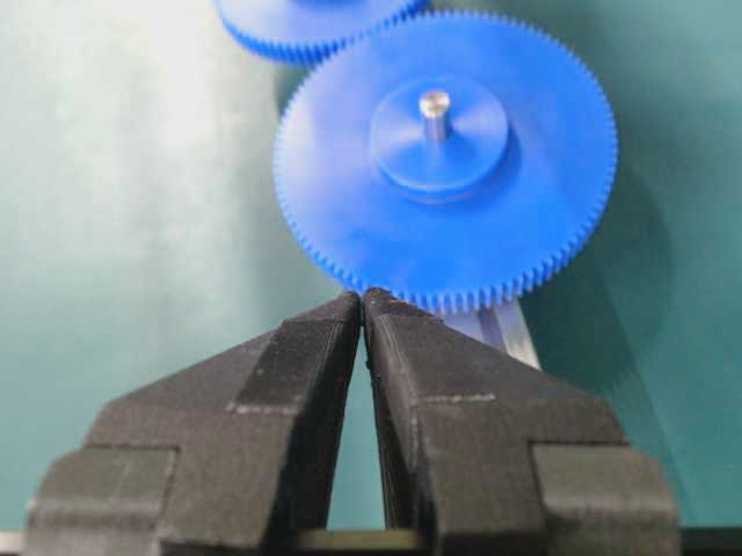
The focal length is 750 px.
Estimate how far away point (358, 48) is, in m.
0.353
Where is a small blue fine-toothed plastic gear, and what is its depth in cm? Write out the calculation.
Location: (446, 151)
Endpoints: (284, 115), (606, 201)
Apparent size = √((606 − 284)² + (201 − 115)²) = 333 px
Real size ≈ 14.7 cm
Depth = focal length × real size / apparent size = 750 × 14.7 / 333 = 33.1 cm
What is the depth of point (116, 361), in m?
0.366
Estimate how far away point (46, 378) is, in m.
0.368
